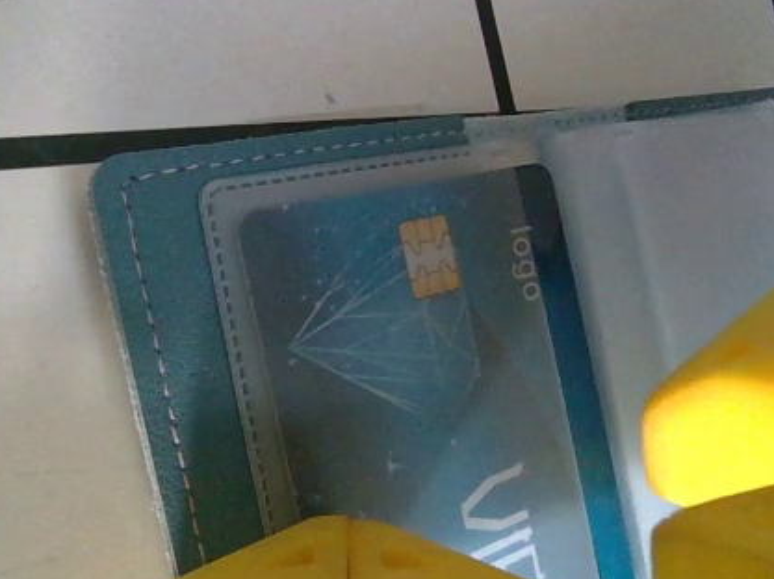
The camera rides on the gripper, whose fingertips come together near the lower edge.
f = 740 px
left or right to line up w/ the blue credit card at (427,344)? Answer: Right!
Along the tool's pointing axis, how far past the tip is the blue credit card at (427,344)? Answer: 2.1 centimetres from the fingertips.
